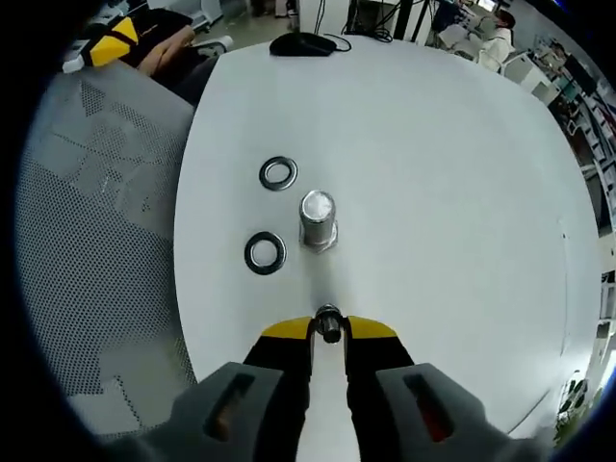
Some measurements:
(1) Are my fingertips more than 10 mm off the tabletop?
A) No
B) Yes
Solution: B
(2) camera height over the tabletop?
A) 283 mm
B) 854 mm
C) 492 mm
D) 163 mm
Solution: D
